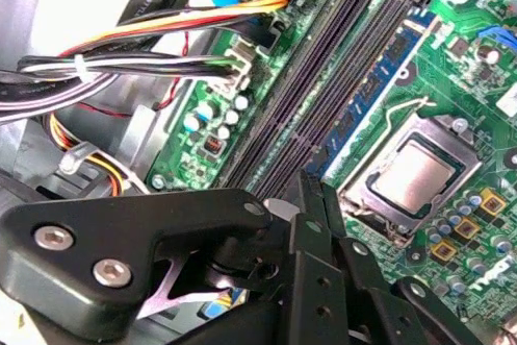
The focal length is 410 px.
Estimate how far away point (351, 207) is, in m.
0.232
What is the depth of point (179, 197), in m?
0.106
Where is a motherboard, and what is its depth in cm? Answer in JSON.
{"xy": [449, 103], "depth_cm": 19.9}
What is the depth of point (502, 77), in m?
0.191
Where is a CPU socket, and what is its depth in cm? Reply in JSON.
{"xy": [417, 167], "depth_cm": 21.1}
